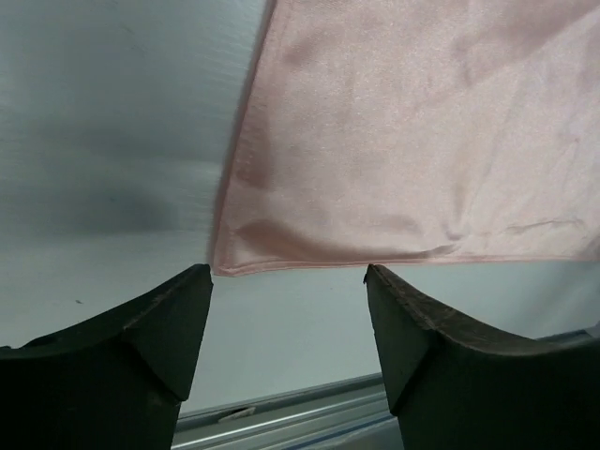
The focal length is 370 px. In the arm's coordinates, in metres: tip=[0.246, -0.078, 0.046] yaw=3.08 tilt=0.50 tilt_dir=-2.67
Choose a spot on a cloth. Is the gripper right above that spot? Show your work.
Cloth: at (415, 131)
Where the gripper would land: (255, 220)
Offset right in the image ≈ 0.089 m
Offset up in the image ≈ 0.030 m
Image right, in the arm's axes = (cos(yaw), sin(yaw)) = (cos(3.08), sin(3.08)) = (-0.998, 0.062)
Image up, in the arm's axes = (-sin(yaw), cos(yaw)) = (-0.062, -0.998)
Move = offset right × image right + offset up × image up = 0.089 × (-0.998, 0.062) + 0.030 × (-0.062, -0.998) = (-0.091, -0.024) m
New position = tip + move = (0.246, -0.078) + (-0.091, -0.024) = (0.155, -0.102) m
Length of the move = √((-0.091)² + (-0.024)²) = 0.094 m
Lined up (within 0.02 m)? 0.094 ≥ 0.02, so no
